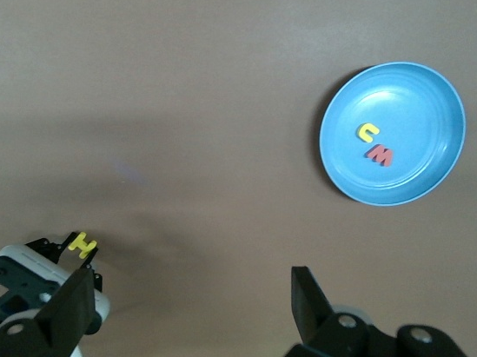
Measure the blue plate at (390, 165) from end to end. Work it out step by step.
True size ≈ 19.6 cm
Edge pixels: (338, 187), (446, 80)
Apparent size = √((446 - 338)² + (187 - 80)²) = 152 px
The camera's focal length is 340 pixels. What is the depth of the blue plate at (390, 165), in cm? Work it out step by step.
Depth = focal length × true size / apparent size = 340 × 19.6 / 152 = 43.8 cm
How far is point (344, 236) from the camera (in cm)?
50.5
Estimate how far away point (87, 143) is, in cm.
47.1
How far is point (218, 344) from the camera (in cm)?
54.3
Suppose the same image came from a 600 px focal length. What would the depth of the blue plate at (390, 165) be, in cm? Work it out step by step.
Depth = focal length × true size / apparent size = 600 × 19.6 / 152 = 77.4 cm
